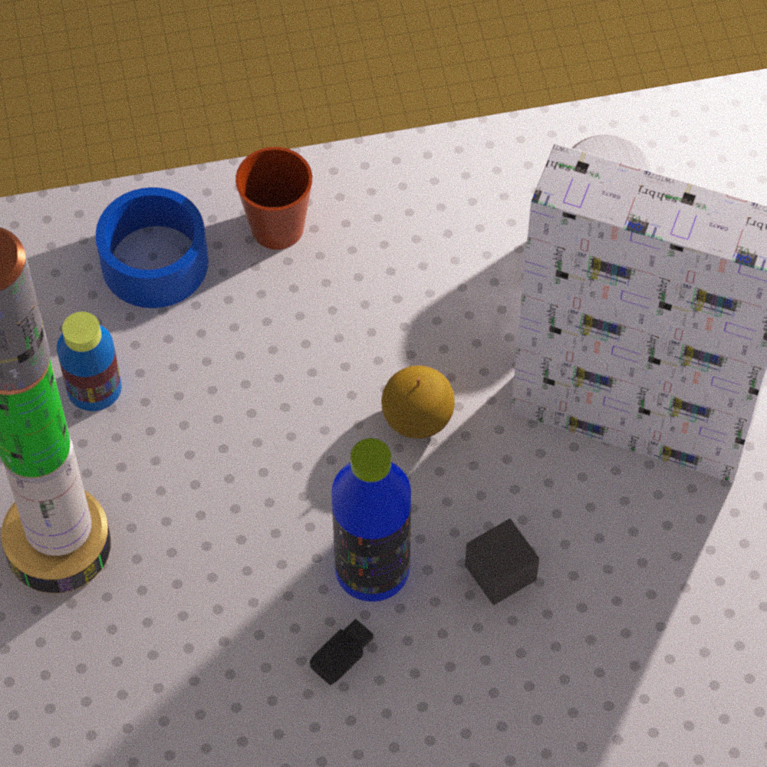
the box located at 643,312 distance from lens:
1.74 m.
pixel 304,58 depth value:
3.24 m.
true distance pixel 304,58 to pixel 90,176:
0.35 m.
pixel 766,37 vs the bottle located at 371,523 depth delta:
1.53 m.
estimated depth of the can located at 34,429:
1.65 m.
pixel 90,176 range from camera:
3.15 m.
